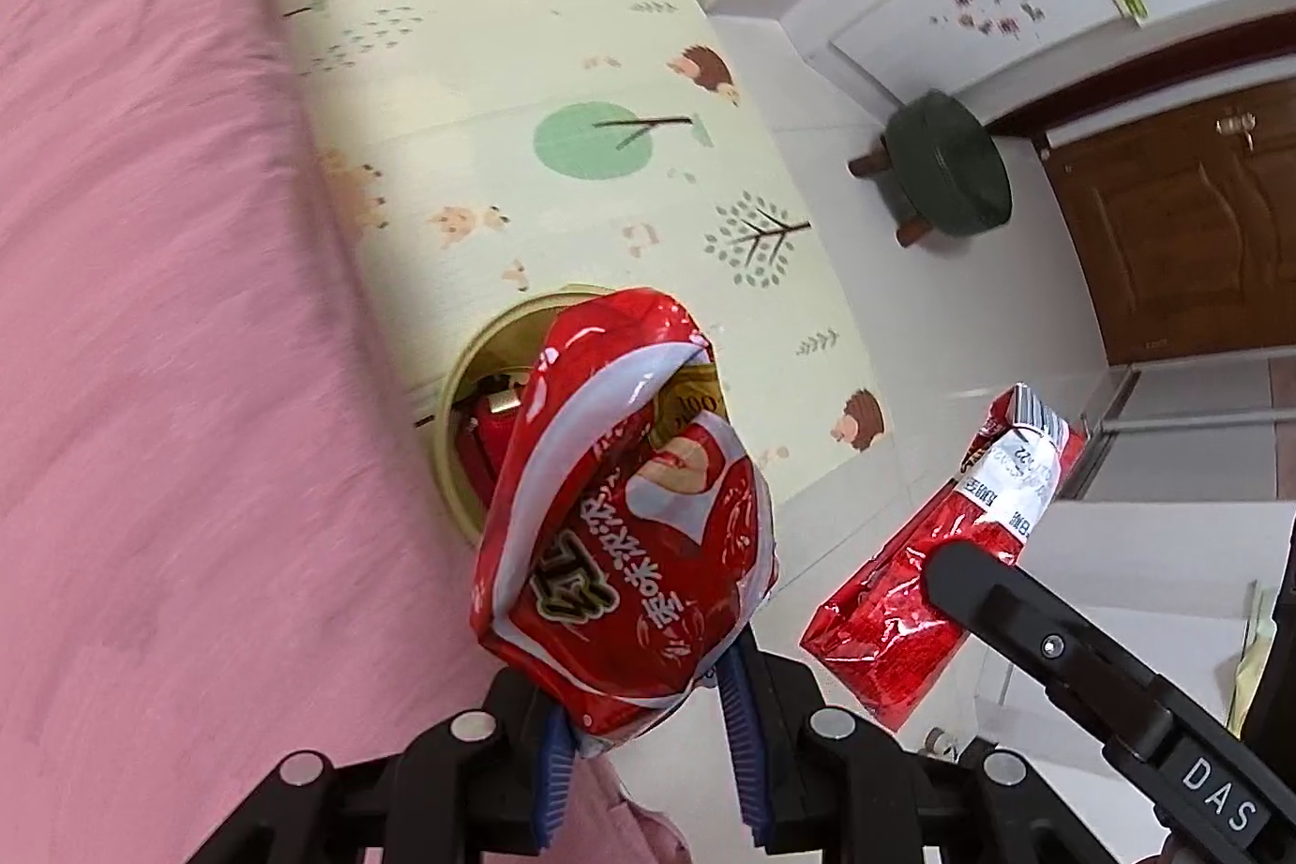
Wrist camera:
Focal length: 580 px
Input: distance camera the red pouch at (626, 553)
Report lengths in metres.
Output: 0.09 m.
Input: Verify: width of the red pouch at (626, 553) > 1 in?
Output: Yes.
